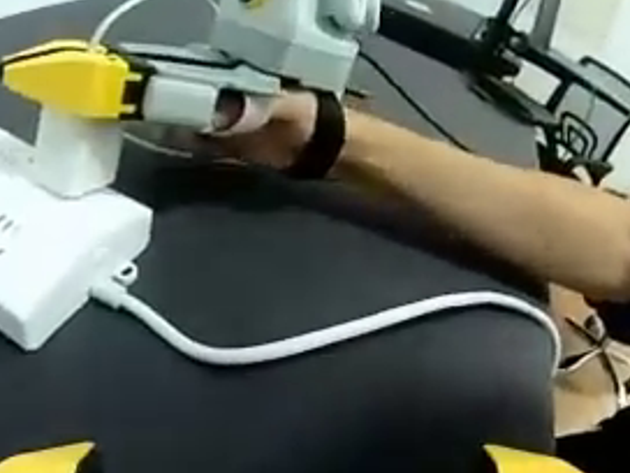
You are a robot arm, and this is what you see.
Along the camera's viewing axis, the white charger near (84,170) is 22.7 cm out.
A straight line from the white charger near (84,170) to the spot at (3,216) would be 4.8 cm long.
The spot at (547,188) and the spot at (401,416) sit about 20.5 cm from each other.
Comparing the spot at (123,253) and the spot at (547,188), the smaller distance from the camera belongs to the spot at (123,253).
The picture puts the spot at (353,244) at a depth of 33.2 cm.
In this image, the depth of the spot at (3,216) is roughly 20.3 cm.
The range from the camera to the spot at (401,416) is 23.2 cm.
